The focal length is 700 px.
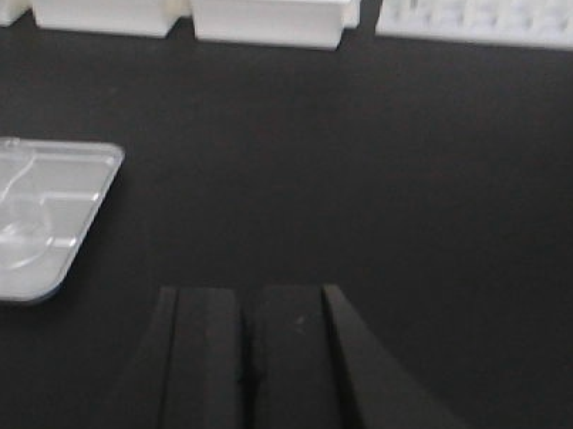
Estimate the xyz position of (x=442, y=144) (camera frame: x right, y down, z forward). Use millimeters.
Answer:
(108, -49, 490)

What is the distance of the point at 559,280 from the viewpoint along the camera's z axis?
1.271 ft

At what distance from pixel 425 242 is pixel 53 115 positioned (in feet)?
0.97

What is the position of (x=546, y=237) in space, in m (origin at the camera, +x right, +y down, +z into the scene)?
(0.148, 0.013, 0.414)

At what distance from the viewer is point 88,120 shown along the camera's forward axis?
20.48 inches

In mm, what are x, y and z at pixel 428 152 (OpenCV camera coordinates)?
(97, -42, 483)

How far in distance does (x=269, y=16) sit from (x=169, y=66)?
0.10 meters

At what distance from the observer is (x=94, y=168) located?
1.505ft

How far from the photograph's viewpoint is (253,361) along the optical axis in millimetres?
98

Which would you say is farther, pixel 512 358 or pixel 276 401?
pixel 512 358

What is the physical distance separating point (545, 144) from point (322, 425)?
44.3 cm

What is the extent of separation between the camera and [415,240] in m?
0.41

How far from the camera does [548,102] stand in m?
0.53

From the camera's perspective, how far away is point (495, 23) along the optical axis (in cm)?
62.2

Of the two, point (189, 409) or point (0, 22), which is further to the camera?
point (0, 22)

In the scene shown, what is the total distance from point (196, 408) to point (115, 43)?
0.58 metres

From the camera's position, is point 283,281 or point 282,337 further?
point 283,281

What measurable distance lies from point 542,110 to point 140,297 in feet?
1.08

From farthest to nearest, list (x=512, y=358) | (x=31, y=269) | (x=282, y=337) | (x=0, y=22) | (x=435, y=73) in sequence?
1. (x=0, y=22)
2. (x=435, y=73)
3. (x=31, y=269)
4. (x=512, y=358)
5. (x=282, y=337)

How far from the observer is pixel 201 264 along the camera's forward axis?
0.40m

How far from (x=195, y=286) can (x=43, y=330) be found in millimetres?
81

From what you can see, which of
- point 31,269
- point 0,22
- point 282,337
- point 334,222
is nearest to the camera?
point 282,337

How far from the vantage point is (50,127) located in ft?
1.68
